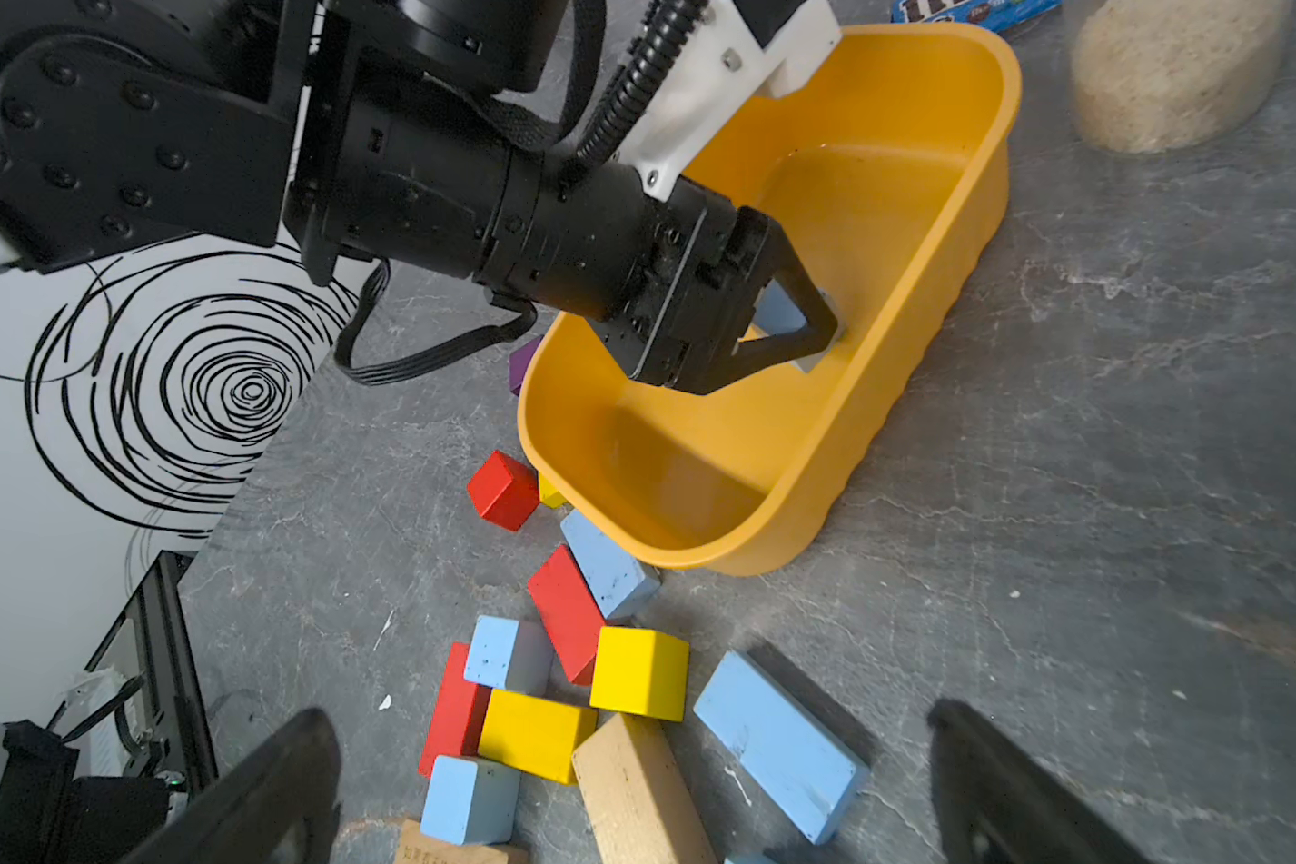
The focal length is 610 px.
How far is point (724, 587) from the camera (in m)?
0.277
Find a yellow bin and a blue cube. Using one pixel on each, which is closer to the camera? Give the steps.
Yellow bin: at (870, 159), depth ≈ 32.8 cm
Blue cube: at (809, 772), depth ≈ 21.3 cm
Depths: 21.3 < 32.8
Closer to the camera: blue cube
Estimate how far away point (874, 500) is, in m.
0.255
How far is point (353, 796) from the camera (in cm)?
35.2
